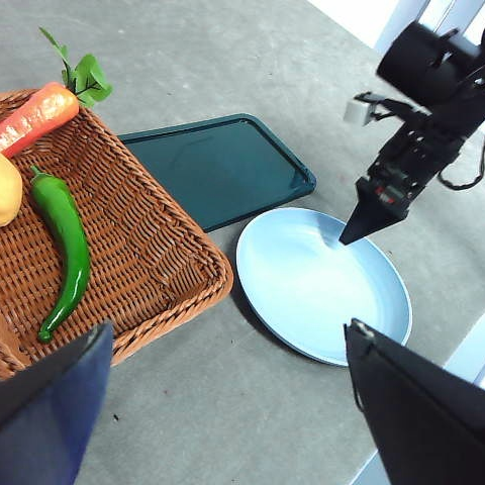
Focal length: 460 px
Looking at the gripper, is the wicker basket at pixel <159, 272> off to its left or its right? Should be left.
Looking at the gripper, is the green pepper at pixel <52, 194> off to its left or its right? Should be left.
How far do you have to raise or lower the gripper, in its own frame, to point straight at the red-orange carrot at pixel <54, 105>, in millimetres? Go 41 mm up.
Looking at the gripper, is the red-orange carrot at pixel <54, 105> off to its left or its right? Should be left.
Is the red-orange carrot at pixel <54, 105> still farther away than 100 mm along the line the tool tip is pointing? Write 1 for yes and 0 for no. 1
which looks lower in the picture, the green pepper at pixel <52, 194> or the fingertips The fingertips are lower in the picture.
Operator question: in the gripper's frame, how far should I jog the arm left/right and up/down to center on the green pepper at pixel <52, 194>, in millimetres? Shift 159 mm left and 31 mm down.
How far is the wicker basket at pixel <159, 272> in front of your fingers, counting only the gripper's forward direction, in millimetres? About 277 mm.
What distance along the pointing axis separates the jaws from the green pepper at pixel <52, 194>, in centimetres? 28.2 cm more.
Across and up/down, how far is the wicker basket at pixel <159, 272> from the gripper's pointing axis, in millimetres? Move 67 mm left and 104 mm down.
